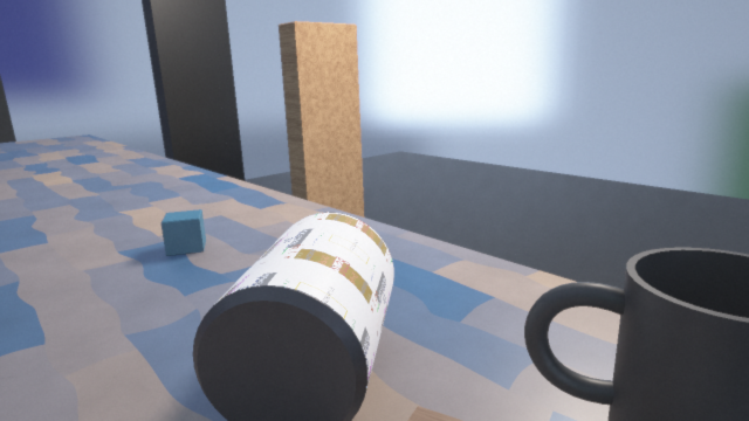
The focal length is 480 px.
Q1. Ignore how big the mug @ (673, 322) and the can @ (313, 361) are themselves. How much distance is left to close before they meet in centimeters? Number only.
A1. 6.5

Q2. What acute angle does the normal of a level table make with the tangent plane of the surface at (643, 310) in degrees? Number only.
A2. 0

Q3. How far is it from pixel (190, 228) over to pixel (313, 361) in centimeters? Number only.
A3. 28.1

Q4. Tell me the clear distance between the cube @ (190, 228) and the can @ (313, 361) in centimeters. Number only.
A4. 16.3

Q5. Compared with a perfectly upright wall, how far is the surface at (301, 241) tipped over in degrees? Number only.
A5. 85

